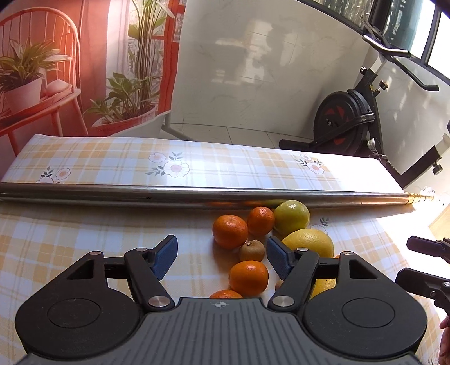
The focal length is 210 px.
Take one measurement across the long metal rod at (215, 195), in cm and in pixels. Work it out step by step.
True span ≈ 2.5 cm
Endpoints: (215, 208), (216, 187)
Span in pixels = sqrt((216 - 215)^2 + (208 - 187)^2) = 21 px
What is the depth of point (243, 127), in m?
1.431
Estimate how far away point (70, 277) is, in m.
0.065
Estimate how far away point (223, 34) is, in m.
0.942
